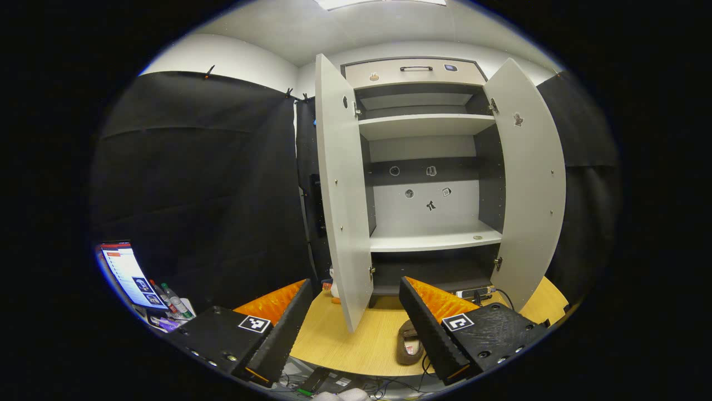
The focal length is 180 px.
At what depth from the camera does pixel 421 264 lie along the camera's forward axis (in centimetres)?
67.3

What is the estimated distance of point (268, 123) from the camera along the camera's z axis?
0.91m

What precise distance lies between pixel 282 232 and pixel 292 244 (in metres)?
0.14

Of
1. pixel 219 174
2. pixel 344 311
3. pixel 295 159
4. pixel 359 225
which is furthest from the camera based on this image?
pixel 295 159

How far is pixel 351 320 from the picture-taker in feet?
1.08

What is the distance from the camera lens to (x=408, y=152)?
753mm

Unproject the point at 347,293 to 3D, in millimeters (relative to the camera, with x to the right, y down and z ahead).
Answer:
(-17, 217, 330)

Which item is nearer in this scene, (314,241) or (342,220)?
(342,220)

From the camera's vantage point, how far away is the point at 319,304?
24.12 inches

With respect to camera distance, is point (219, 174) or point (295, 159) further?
point (295, 159)

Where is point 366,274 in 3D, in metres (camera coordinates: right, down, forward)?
(0.032, 0.238, 0.482)

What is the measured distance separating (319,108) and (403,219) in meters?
0.66

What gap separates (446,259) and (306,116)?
53.34 inches

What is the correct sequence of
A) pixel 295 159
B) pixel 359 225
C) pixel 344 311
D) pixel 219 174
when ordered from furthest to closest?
pixel 295 159
pixel 219 174
pixel 359 225
pixel 344 311

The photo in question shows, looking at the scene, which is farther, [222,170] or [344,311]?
[222,170]

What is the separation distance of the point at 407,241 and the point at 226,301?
89.5cm

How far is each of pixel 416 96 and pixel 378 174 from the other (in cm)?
43.5

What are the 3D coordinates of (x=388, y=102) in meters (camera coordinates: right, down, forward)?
(0.142, -0.486, 0.644)

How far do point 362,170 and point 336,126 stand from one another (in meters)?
0.25

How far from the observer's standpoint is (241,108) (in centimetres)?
69.0

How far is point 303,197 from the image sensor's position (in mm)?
1205

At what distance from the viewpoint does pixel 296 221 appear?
3.748 ft

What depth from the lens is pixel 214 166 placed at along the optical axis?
61.3cm
